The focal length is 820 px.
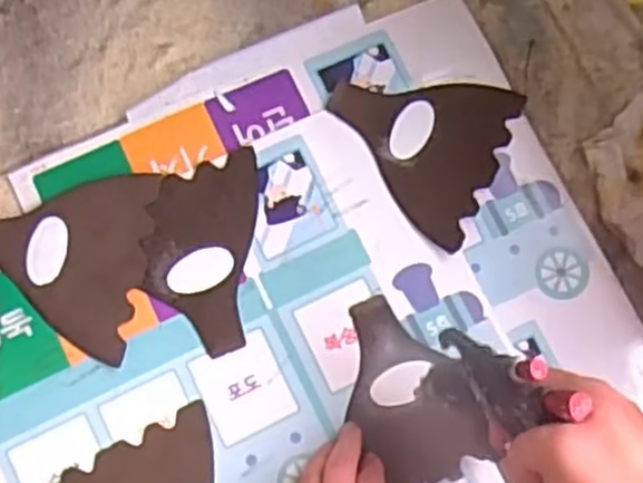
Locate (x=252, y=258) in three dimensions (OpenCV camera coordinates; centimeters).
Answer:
(-5.1, 1.2, 60.2)

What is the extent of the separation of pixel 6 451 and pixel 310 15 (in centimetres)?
39.7

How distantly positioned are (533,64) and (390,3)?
0.122m

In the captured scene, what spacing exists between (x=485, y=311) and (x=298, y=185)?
0.167m

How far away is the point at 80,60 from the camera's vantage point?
62.8cm

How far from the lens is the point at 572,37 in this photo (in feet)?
2.143

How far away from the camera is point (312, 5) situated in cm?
64.6

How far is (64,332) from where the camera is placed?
1.905 ft

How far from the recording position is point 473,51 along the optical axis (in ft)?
2.107

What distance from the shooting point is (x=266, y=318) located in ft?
1.959

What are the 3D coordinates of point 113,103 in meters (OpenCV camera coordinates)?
(-0.161, -0.107, 0.625)

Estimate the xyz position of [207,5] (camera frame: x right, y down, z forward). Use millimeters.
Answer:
(-90, -187, 644)

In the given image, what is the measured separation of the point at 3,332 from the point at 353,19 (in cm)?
35.4

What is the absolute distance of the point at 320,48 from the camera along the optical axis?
0.634 m

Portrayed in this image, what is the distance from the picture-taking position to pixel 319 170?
616 millimetres

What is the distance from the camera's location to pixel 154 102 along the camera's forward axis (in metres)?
0.616

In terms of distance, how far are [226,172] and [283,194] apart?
0.149 ft

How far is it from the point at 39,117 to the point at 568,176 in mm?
406
